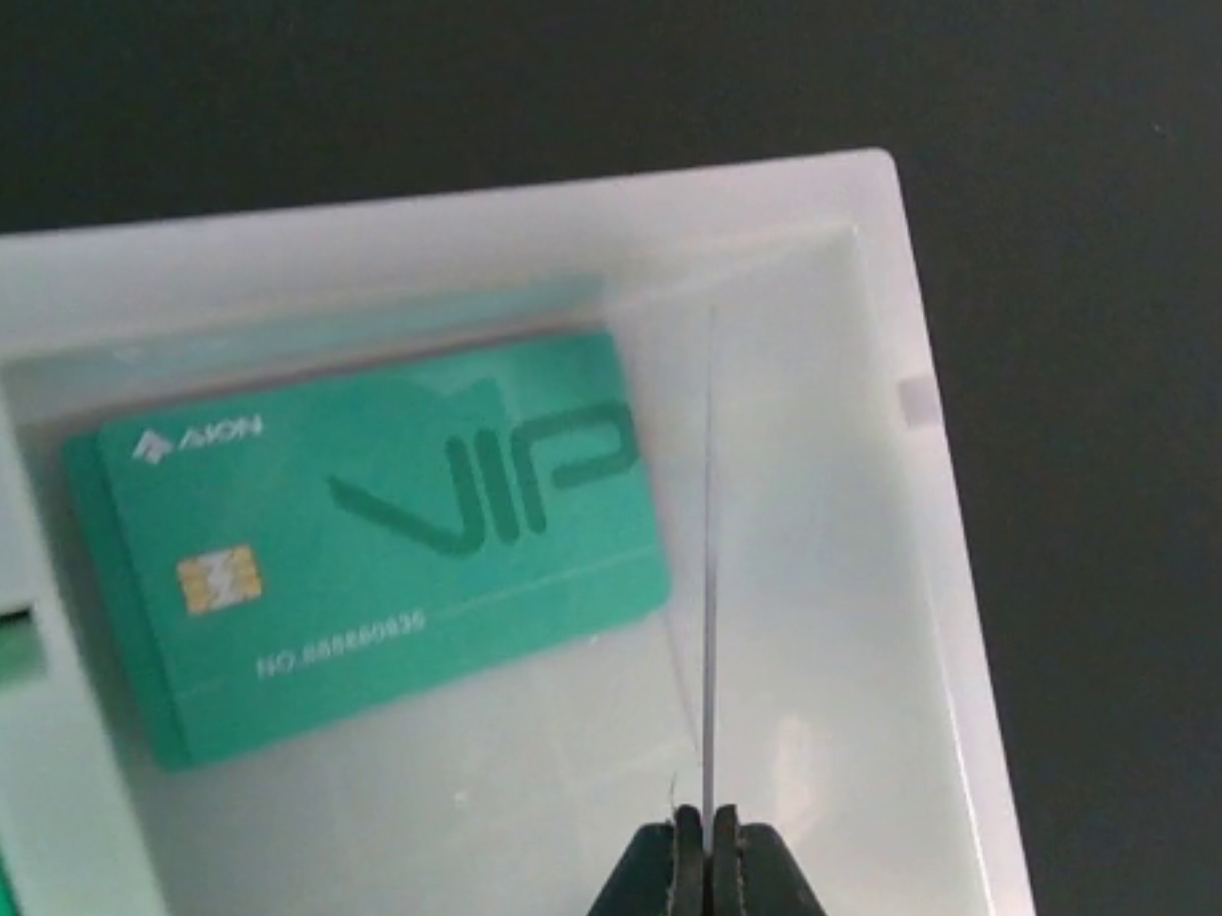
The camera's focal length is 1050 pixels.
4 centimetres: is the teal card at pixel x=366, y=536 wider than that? Yes.
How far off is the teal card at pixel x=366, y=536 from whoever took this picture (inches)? Around 6.8 inches.
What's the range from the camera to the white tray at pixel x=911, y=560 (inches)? Around 5.9 inches.
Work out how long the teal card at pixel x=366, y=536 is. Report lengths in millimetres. Around 90 millimetres.
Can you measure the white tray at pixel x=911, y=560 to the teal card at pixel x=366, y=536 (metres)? Around 0.088 metres.
